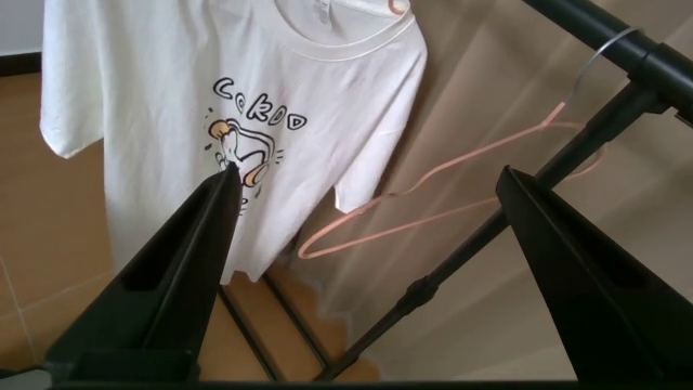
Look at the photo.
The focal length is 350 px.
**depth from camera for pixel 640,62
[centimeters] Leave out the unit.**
24.2

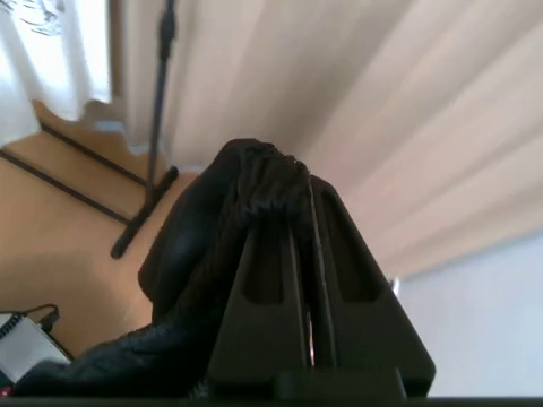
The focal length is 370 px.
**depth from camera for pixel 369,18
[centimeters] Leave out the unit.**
70.4

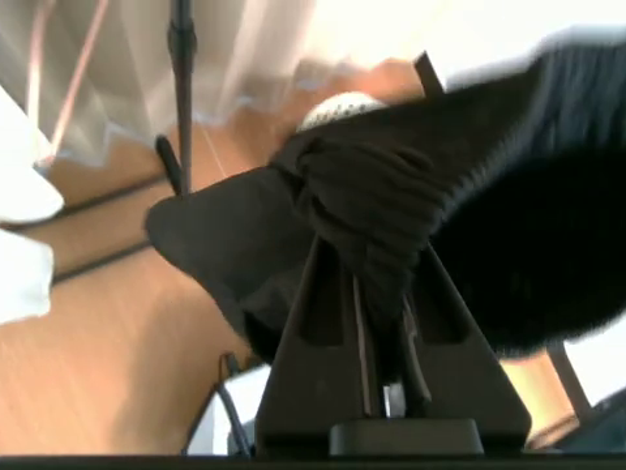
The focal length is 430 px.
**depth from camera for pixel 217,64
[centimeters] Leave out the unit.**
100.4

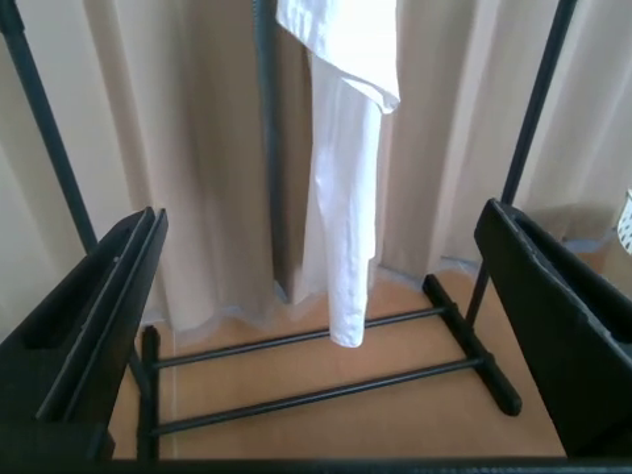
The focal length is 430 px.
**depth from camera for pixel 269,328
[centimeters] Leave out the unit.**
110.3

